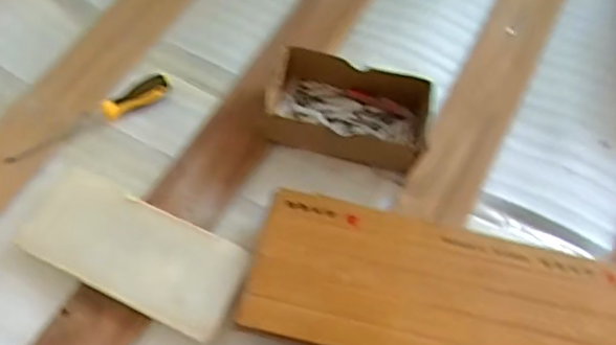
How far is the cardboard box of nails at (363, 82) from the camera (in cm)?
68.6
